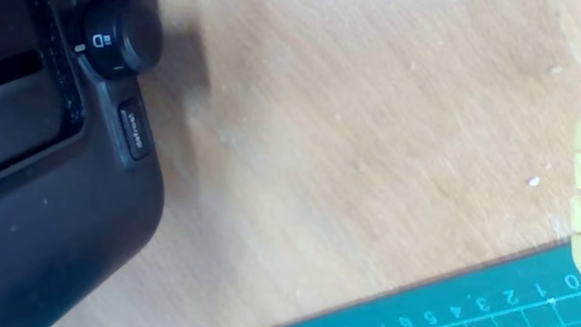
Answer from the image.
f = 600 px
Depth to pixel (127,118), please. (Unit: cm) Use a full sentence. From where the picture was taken, pixel (127,118) is about 29.0 cm away.
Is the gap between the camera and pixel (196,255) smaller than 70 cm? Yes
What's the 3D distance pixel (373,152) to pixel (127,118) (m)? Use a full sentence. The distance of pixel (373,152) from pixel (127,118) is about 0.125 m.
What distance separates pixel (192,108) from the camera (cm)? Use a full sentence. From where the picture was taken, pixel (192,108) is about 34.3 cm away.
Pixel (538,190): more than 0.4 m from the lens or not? No
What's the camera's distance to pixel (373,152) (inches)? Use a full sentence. Pixel (373,152) lies at roughly 12.4 in from the camera.
